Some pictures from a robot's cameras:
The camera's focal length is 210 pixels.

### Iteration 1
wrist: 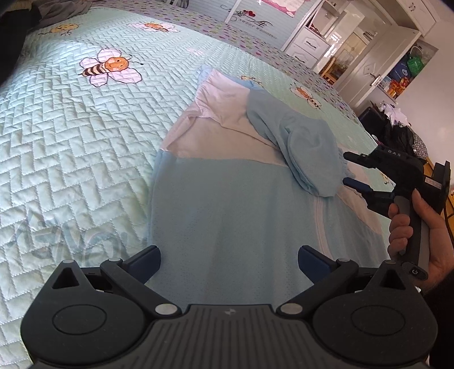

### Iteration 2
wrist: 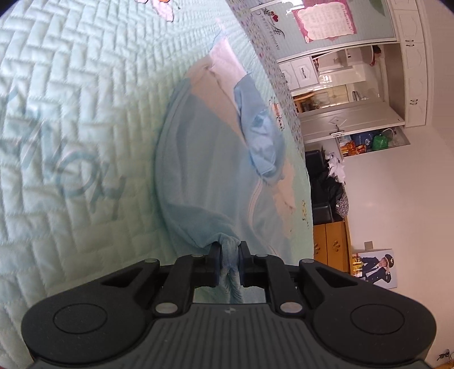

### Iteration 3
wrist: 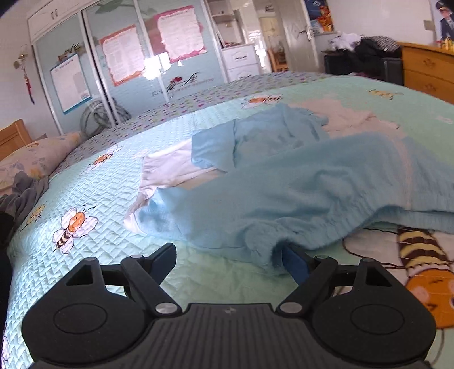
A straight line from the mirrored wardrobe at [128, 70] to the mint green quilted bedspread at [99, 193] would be 212 centimeters long.
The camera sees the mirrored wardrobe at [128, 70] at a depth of 181 centimeters.
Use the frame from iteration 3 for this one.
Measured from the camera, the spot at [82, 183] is 49 centimeters away.
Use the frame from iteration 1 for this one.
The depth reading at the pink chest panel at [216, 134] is 29 centimeters.
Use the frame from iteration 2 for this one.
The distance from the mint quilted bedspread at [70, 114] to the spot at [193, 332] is 15 centimeters.
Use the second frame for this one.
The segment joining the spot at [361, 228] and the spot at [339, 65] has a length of 221 centimeters.
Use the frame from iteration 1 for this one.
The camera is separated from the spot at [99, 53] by 30 centimeters.
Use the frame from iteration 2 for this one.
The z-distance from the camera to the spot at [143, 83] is 18 centimeters.
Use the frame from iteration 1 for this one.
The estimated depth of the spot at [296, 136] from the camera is 37 centimeters.
